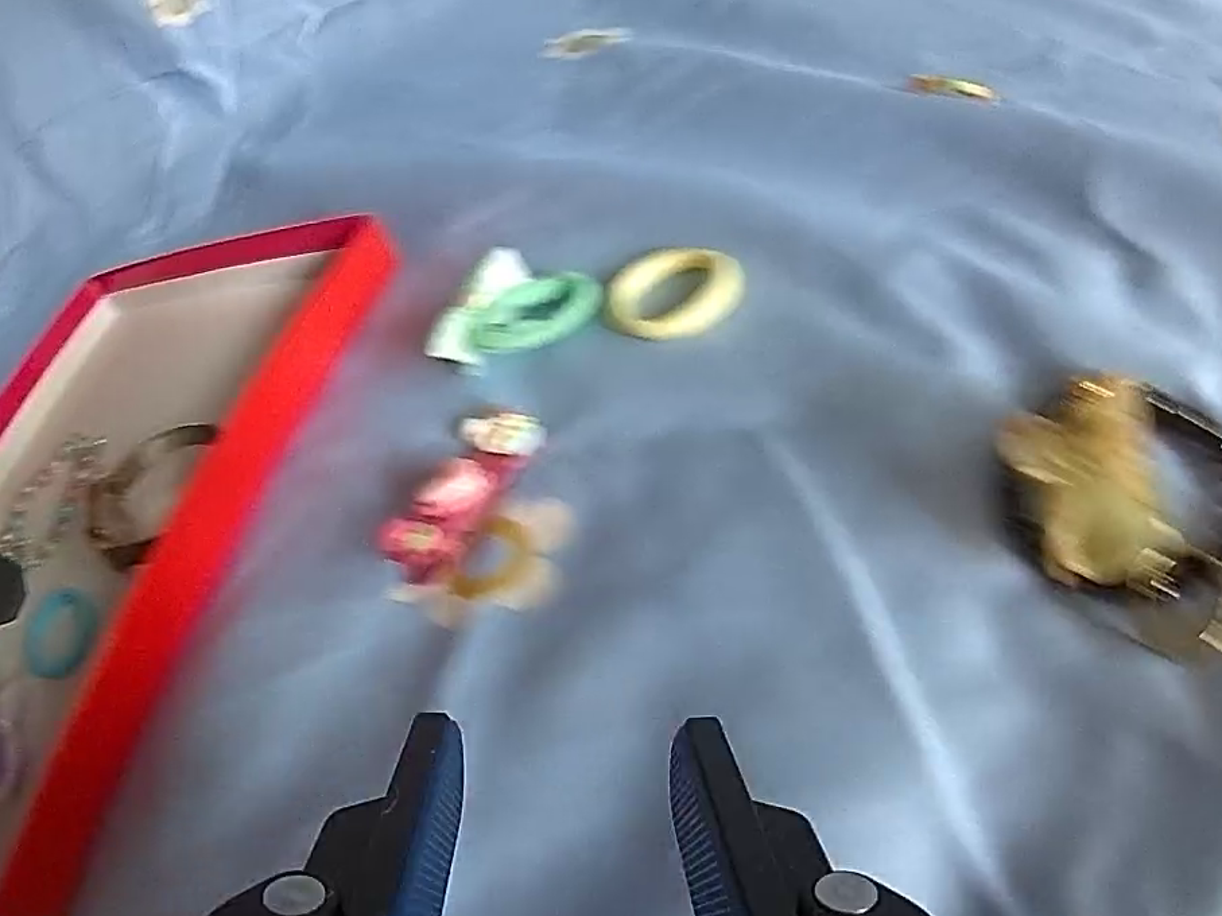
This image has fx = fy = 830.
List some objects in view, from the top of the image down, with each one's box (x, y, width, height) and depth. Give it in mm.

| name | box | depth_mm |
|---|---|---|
| yellow hair tie | [606, 248, 139, 91] | 236 |
| pink hair clip | [377, 410, 167, 175] | 226 |
| brown bracelet | [85, 423, 133, 149] | 292 |
| yellow hair tie | [450, 513, 88, 88] | 218 |
| blue hair tie | [23, 587, 78, 93] | 279 |

